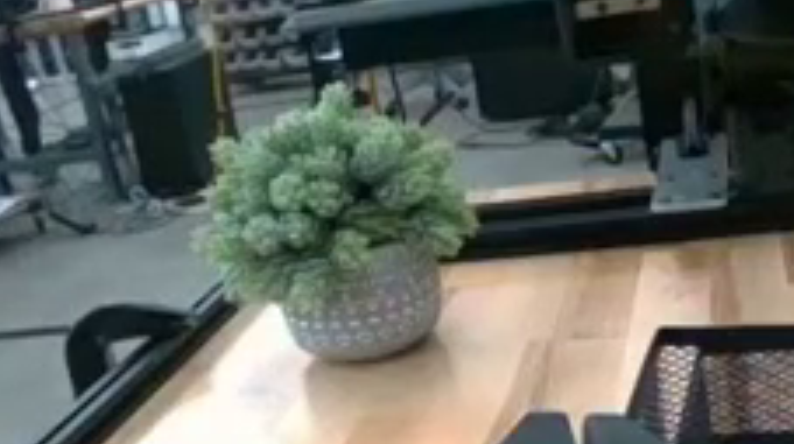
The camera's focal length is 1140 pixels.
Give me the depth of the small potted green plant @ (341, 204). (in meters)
0.623

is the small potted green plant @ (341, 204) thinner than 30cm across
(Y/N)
Y

